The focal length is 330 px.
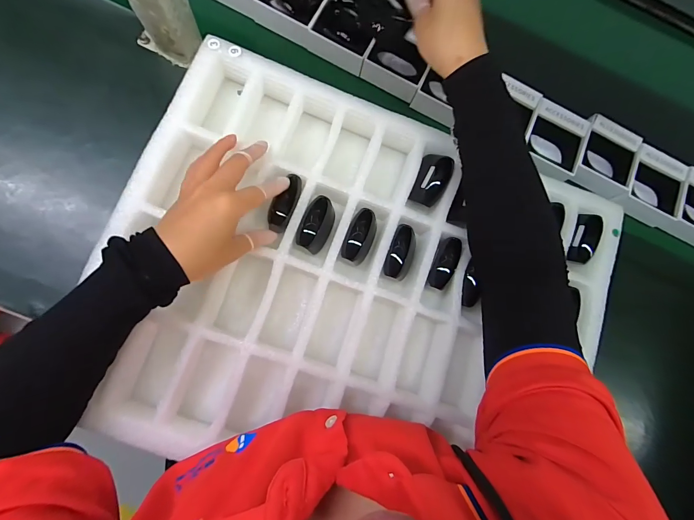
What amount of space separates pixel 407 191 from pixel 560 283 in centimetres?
17.6

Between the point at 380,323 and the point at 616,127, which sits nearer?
the point at 380,323

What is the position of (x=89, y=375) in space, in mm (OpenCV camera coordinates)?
(-219, 98, 277)

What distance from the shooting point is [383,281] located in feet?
1.276

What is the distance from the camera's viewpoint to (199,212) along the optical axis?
0.265m

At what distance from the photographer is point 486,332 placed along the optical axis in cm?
32.5

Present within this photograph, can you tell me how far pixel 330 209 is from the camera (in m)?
0.365

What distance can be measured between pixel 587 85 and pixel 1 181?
0.820 metres

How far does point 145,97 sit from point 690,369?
0.795 metres

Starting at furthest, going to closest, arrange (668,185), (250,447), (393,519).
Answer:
(668,185), (250,447), (393,519)

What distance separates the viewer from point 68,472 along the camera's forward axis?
23.6 cm

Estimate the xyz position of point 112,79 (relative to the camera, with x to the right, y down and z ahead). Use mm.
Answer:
(-288, -222, 400)

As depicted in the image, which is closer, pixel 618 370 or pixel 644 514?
pixel 644 514

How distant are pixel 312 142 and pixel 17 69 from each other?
1.155 ft

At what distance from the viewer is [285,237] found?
0.336 metres

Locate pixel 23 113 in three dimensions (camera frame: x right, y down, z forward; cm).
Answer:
(-37.8, -17.2, 38.1)

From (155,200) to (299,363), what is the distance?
0.217 metres

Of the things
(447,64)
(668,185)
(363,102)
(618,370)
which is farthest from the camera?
(618,370)

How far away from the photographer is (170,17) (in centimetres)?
34.7

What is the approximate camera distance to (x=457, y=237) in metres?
0.358

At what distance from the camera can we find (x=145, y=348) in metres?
0.329

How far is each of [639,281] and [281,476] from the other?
1.884ft
